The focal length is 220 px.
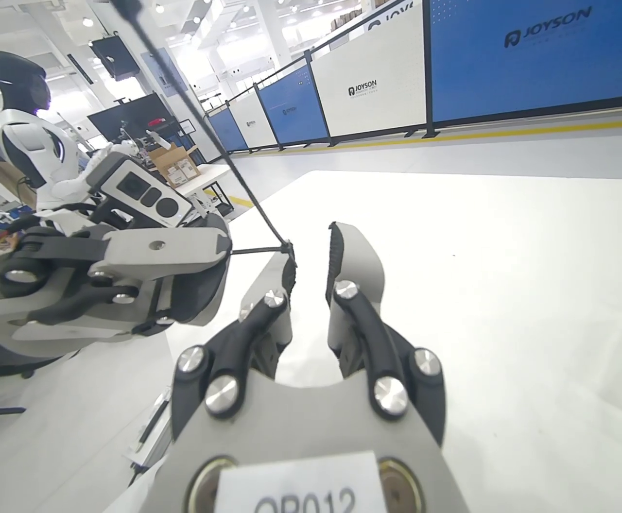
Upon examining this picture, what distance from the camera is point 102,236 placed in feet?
0.36

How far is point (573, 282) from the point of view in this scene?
0.22 metres

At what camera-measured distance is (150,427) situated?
91.6cm

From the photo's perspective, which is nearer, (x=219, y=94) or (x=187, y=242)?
(x=187, y=242)

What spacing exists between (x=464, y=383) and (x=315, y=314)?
178mm

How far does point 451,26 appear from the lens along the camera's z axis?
5.737ft

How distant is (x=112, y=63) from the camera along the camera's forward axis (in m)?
3.18

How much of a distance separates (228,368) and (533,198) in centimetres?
44.6

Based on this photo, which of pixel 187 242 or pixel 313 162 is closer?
pixel 187 242

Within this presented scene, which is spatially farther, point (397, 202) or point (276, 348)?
point (397, 202)

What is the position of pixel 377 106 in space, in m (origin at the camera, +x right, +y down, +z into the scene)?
(0.604, -1.578, 2.539)

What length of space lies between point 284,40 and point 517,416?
18.303 ft

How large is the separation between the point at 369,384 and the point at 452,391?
19.1 cm

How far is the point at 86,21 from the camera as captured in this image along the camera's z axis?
3069mm

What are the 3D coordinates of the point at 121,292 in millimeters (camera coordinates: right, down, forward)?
(-93, 24, 99)

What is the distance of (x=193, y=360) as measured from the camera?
6.7 centimetres

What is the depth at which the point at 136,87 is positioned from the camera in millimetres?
3601
